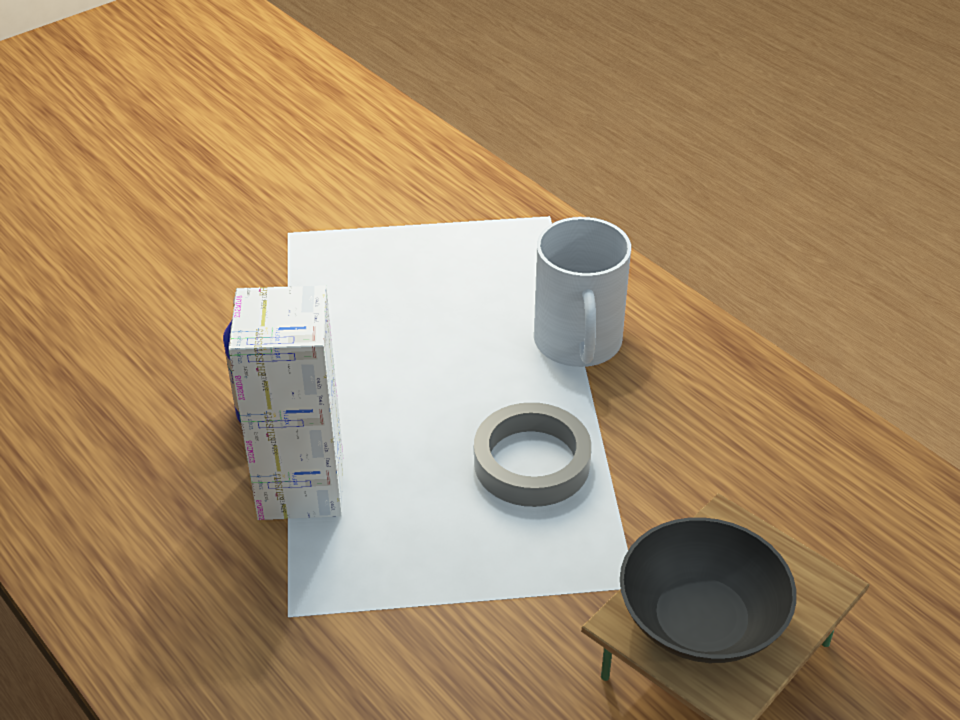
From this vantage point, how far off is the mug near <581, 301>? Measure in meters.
1.23 meters
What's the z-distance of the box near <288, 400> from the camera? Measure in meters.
1.05 meters
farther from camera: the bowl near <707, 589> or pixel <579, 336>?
pixel <579, 336>
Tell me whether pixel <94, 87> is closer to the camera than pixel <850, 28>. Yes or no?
yes
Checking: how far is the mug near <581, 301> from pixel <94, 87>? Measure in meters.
0.75 meters
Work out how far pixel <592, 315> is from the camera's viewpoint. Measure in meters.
1.21 meters
